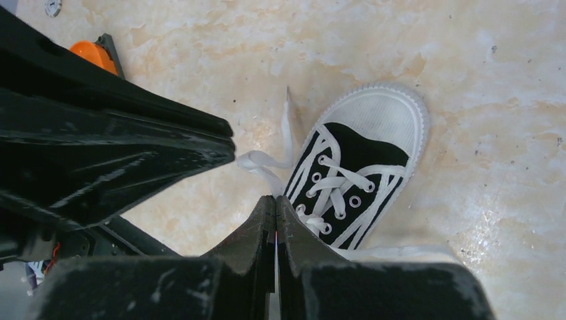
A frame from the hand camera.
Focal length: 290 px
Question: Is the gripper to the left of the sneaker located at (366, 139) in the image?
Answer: yes

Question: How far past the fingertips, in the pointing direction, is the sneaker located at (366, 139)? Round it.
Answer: 3 inches

